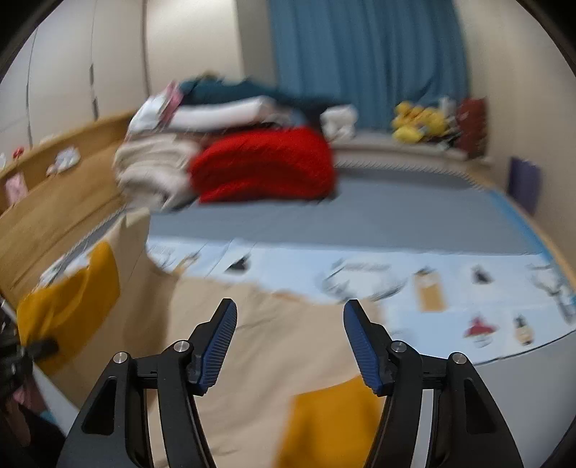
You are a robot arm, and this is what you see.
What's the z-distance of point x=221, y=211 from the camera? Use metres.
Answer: Approximately 0.822 m.
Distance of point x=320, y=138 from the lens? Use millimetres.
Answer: Approximately 883 mm.
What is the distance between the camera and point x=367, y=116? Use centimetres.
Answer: Approximately 153.8 cm.
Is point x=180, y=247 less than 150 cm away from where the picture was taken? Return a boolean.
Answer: True
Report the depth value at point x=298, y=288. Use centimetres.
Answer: Approximately 45.7 cm.
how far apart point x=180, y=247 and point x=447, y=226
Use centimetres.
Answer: Approximately 85.2 cm.
